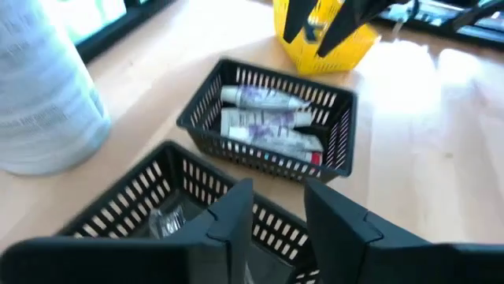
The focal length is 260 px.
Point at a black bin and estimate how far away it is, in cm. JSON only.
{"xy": [333, 106], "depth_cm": 28.4}
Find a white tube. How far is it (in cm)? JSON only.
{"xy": [249, 97], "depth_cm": 28.6}
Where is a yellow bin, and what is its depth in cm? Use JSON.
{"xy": [342, 59], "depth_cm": 36.1}
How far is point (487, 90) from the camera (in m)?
0.39
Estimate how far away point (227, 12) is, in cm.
47.3
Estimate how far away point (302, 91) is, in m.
0.28
